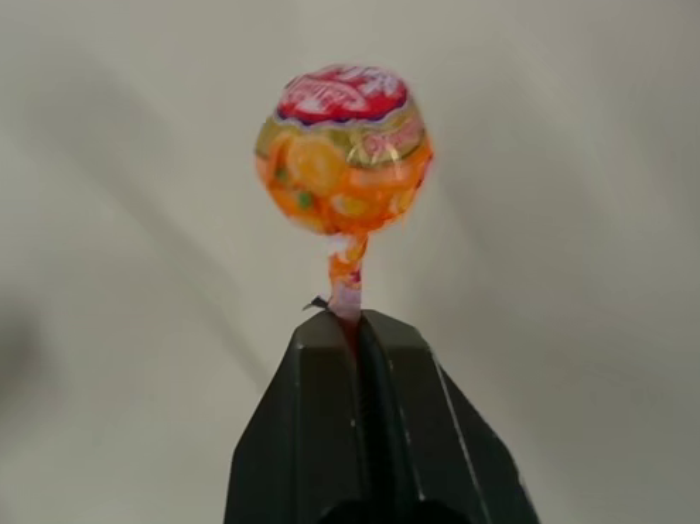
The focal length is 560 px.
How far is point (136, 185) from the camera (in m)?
0.133
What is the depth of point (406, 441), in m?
0.065
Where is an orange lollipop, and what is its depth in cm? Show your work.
Position in the image: (344, 154)
Opposite edges: (256, 143), (403, 212)
Span in the image = √((403 − 256)² + (212 − 143)²) = 162 px
True span ≈ 2.7 cm
Depth = focal length × true span ÷ span in the image = 560 × 2.7 ÷ 162 = 9.3 cm
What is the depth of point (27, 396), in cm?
12.3
